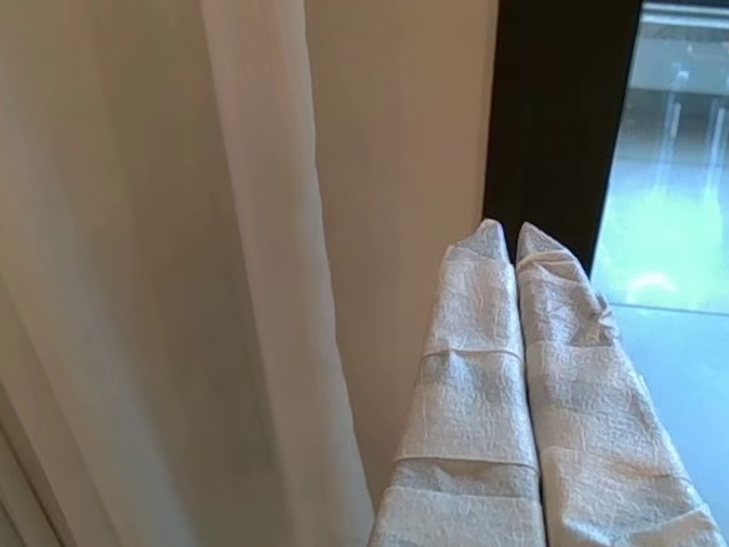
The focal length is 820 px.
Input: What's the range from the camera to pixel <310, 362> (millimeters)?
Output: about 613 millimeters
Input: How far does the camera sit from pixel <254, 172> (millimeters)?
Output: about 497 millimeters
Input: How far is pixel <198, 326> to pixel <254, 172> (millimeters)?
Output: about 196 millimeters
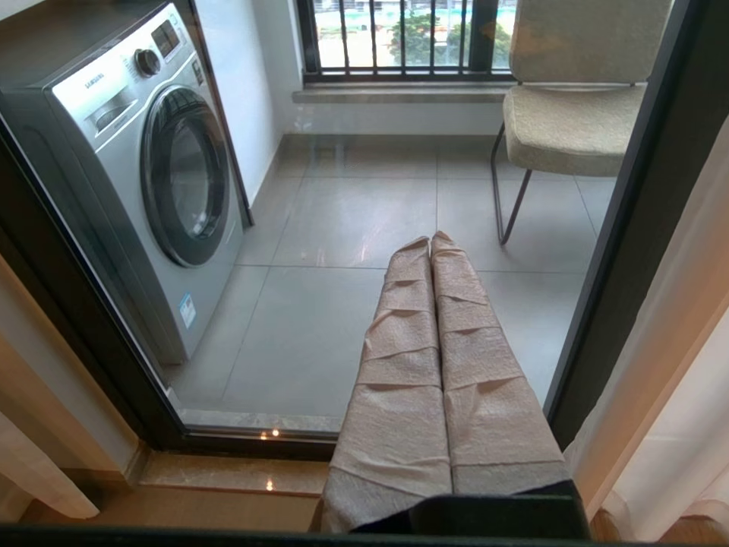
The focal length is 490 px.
Input: What's the range from the camera to pixel <344, 88> (millimeters)?
Output: about 1877 millimeters
Input: How far does the camera sit from the wooden floor strip @ <228, 486> (millimeters)?
Output: about 1105 millimeters
Input: How far is the wooden floor strip @ <228, 486> to pixel <352, 115> (millimeters)?
Output: about 1392 millimeters
